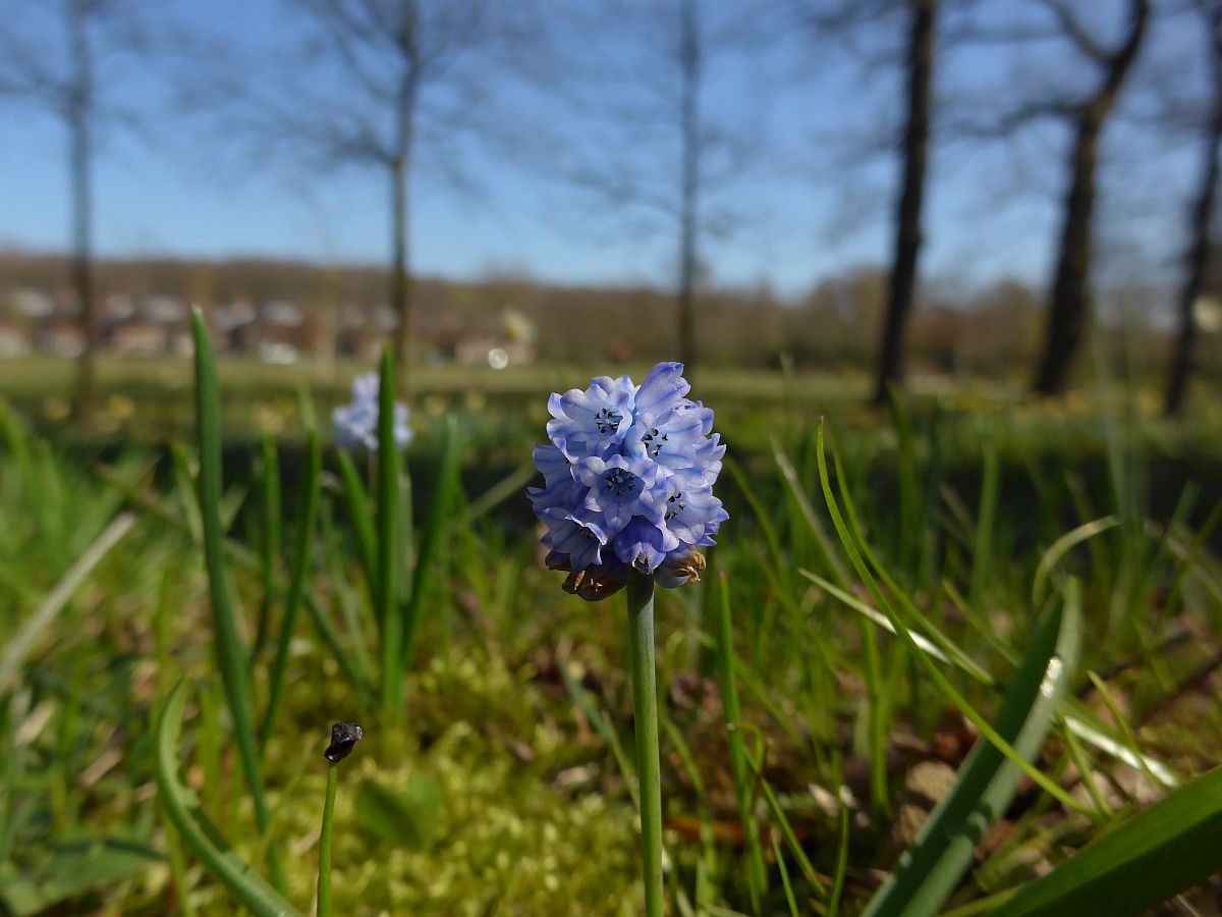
The real width of the flower cluster at (628,483) is roughly 2.4cm.
Between the blade of grass at (220,582) and the flower cluster at (628,483), the object deeper in the scene is the blade of grass.
